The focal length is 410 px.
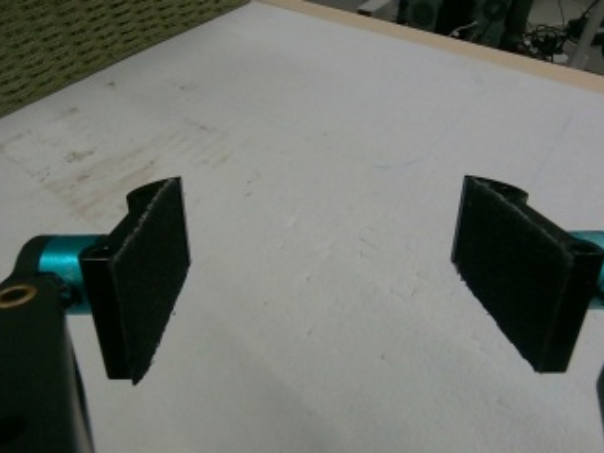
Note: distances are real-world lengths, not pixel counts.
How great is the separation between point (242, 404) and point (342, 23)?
0.446m

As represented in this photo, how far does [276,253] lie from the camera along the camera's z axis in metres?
0.246

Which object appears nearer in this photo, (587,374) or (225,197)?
(587,374)

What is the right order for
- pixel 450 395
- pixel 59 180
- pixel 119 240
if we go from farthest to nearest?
1. pixel 59 180
2. pixel 450 395
3. pixel 119 240

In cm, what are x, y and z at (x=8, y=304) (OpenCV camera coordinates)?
(-4.9, 1.3, 6.7)

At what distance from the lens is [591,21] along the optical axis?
1398 millimetres

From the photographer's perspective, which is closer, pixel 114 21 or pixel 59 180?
pixel 59 180

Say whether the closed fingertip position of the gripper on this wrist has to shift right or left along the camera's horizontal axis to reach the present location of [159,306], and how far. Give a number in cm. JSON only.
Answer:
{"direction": "left", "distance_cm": 3.8}

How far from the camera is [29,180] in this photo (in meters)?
0.299

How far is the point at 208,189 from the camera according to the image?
0.941 ft

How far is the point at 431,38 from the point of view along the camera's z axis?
0.461 m

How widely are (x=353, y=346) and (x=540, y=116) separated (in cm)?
26.2

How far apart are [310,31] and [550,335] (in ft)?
1.509

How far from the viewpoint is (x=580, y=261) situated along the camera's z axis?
0.244ft

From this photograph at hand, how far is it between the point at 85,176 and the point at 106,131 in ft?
0.195

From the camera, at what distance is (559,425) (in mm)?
179

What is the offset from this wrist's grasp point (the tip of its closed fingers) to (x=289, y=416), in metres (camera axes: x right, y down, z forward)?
(-0.011, 0.078, 0.070)

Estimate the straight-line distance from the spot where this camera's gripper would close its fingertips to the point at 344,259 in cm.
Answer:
13.2

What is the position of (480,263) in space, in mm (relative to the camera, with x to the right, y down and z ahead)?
(45, 9, 105)

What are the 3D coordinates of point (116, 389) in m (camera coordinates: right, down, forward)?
(-0.089, 0.078, 0.192)

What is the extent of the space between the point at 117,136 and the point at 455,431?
314mm

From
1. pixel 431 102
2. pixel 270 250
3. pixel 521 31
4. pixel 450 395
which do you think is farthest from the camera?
pixel 521 31

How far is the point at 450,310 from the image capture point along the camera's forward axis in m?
0.218

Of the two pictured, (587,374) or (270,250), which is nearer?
(587,374)

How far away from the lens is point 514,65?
41.6 centimetres

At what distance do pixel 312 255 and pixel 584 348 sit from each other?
14.4cm

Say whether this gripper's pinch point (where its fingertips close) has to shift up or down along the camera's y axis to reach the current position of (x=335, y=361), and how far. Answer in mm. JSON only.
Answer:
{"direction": "down", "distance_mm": 59}
